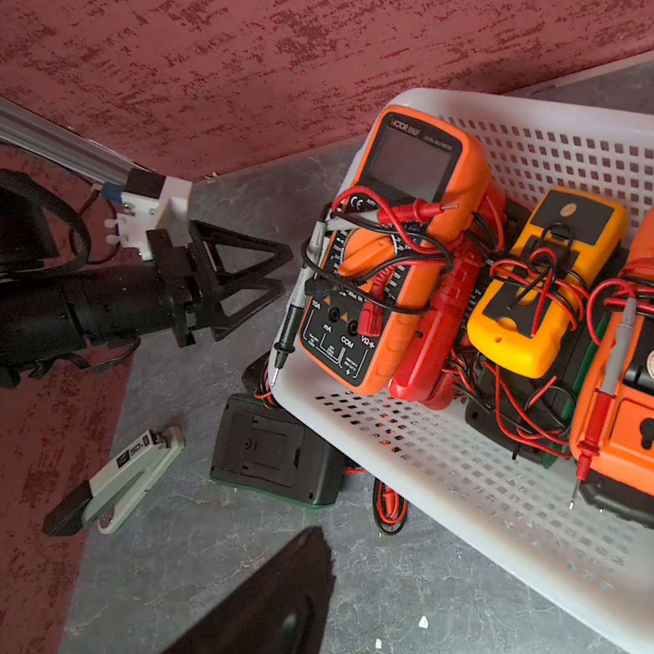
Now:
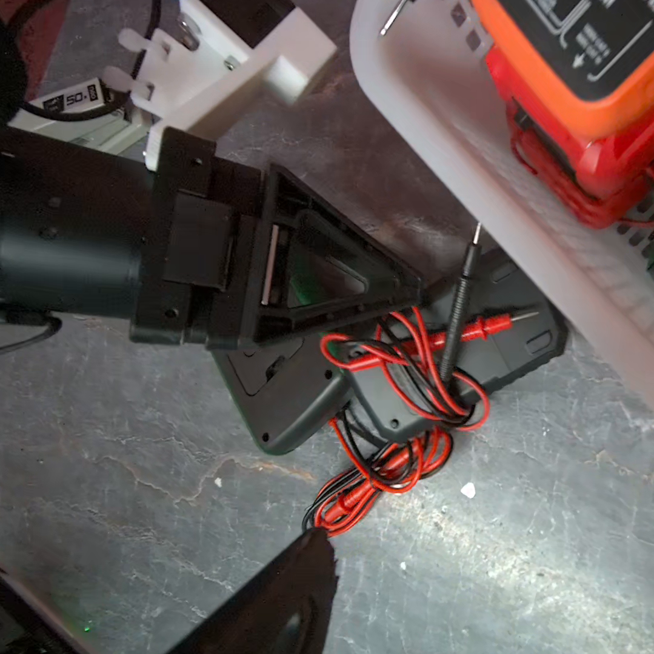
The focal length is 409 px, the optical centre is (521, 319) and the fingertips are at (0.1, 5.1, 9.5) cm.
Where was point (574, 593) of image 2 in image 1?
out of view
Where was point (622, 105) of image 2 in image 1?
[371, 382]
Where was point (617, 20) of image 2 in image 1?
[356, 352]
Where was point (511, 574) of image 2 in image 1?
out of view
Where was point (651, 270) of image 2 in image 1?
[468, 423]
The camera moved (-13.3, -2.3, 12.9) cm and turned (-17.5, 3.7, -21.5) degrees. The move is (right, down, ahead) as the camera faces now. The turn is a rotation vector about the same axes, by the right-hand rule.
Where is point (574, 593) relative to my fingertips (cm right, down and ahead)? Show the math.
In image 1: out of view, so can't triangulate
Depth ≈ 23.3 cm
Right of the camera ≈ 3.0 cm
Down from the camera ≈ 14.6 cm
From the fingertips = (right, down, depth) − fingertips = (3.0, 14.6, 23.3) − (0.1, 5.1, 9.5) = (2.9, 9.5, 13.8) cm
Would the fingertips close on that exact spot? no
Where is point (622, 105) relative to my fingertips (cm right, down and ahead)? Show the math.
In image 1: (371, 382)
Lens distortion: small
Without the rotation = (371, 382) rotated by (17.5, -3.7, 21.5) degrees = (348, 191)
Disparity in x = 348 − 622 = -274 px
Pixels from centre = 348 − 521 = -173 px
Depth = (focal length × move right − pixels from centre × move ahead) ÷ disparity = (409 × (-13.3) − (-173) × 12.9) ÷ (-274) = (-5439.7 − (-2231.7)) ÷ (-274) = -3208 ÷ (-274) = 11.7 cm
Right of the camera ≈ 2.9 cm
Down from the camera ≈ -5.7 cm
From the fingertips = (right, down, depth) − fingertips = (2.9, -5.7, 11.7) − (0.1, 5.1, 9.5) = (2.8, -10.8, 2.2) cm
Would the fingertips close on that exact spot? no
